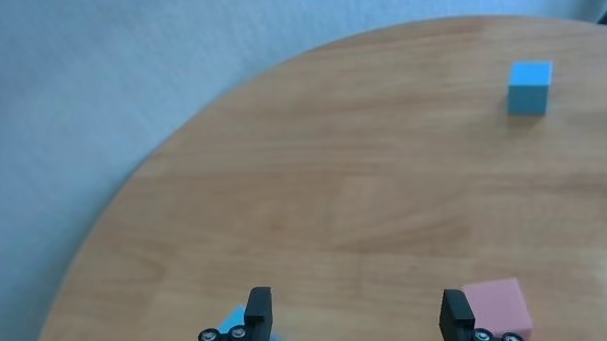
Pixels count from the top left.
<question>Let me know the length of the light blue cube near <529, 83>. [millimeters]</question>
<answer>around 42 millimeters</answer>
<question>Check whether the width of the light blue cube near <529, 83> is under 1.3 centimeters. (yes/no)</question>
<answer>no</answer>
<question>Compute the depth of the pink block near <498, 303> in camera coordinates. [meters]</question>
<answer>around 0.232 meters</answer>
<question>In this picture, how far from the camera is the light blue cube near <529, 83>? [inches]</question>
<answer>around 13.1 inches</answer>
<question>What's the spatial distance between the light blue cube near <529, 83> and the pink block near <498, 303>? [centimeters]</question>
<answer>around 19.0 centimeters</answer>
